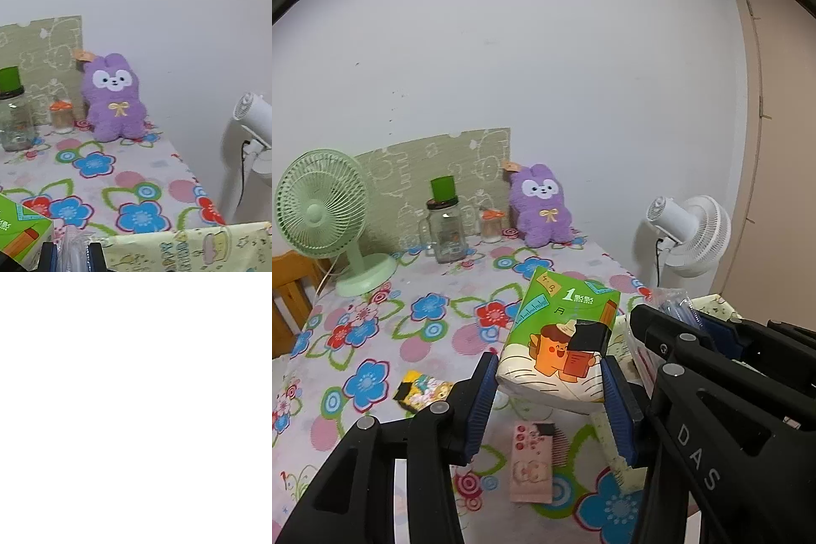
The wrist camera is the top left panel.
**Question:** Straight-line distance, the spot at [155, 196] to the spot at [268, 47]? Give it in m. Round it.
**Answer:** 0.67 meters.

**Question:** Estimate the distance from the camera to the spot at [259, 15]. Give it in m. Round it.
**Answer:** 0.71 meters.

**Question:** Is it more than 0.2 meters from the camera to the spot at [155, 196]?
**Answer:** Yes.

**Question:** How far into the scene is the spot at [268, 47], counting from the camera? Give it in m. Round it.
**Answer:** 0.76 meters.

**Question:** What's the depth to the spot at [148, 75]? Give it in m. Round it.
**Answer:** 0.71 meters.

